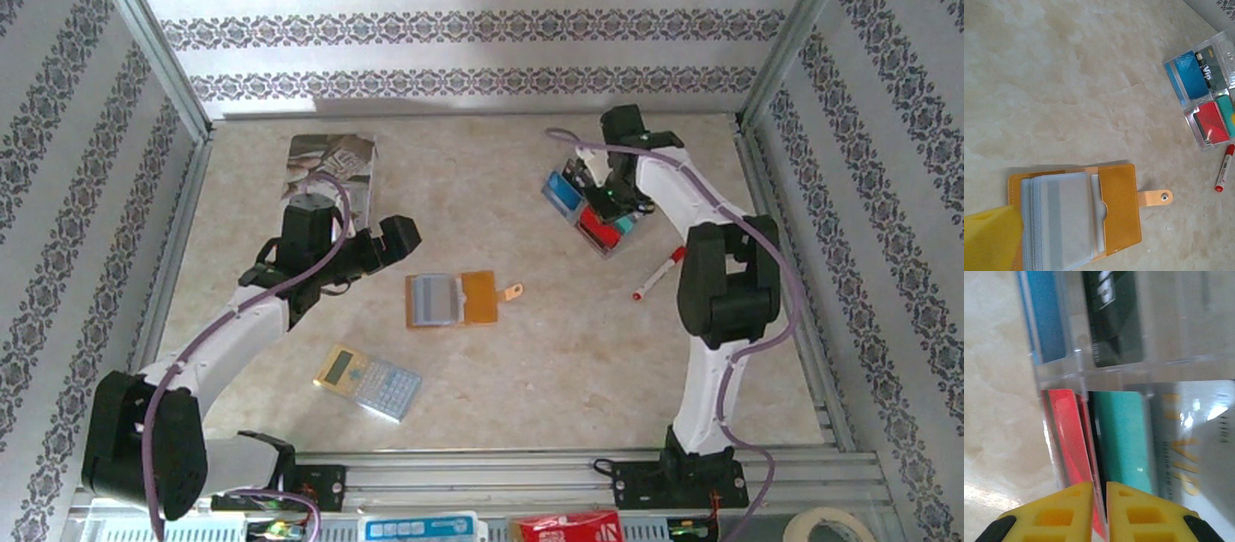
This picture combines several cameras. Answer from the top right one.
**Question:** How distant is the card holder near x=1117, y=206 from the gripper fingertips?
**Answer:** around 191 mm

